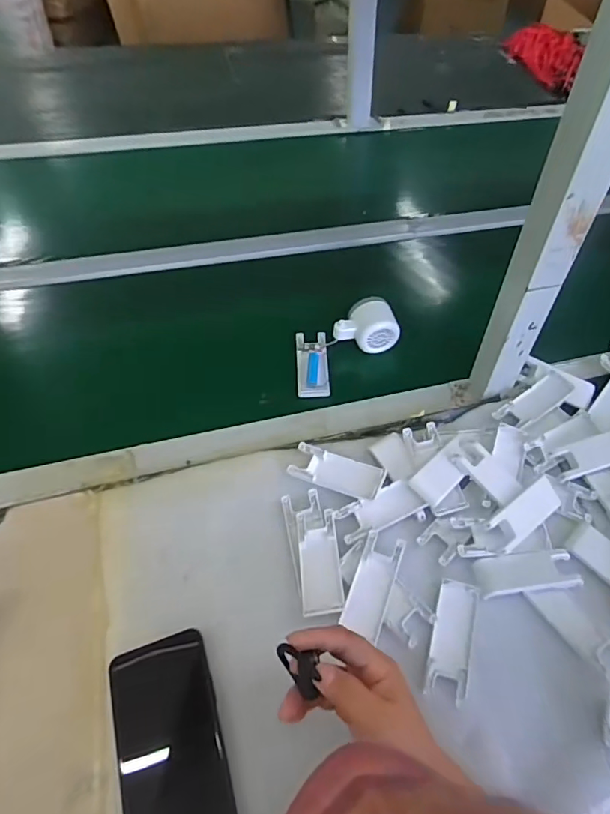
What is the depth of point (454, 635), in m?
0.45
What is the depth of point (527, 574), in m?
0.48
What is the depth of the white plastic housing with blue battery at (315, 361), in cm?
64.3
